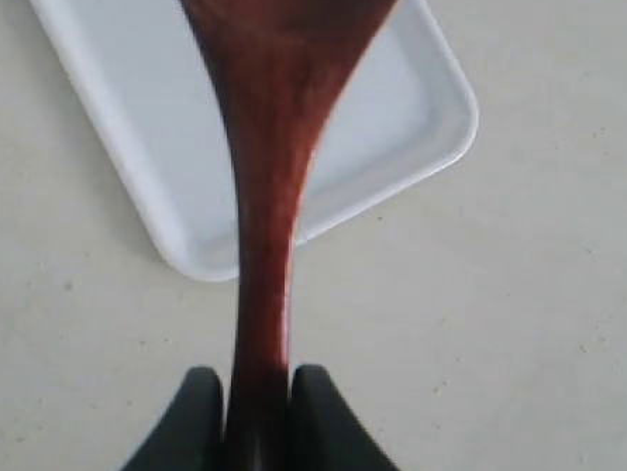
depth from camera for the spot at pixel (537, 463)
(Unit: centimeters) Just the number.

39.1

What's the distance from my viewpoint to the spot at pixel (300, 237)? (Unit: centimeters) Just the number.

37.2

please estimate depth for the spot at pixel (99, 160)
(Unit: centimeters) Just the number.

36.3

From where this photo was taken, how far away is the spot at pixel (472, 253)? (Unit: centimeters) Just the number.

39.9

